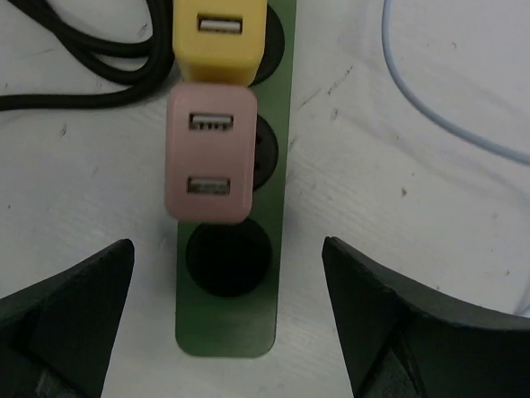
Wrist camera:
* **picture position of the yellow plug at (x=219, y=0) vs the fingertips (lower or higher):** higher
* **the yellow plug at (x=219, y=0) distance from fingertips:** 92 mm
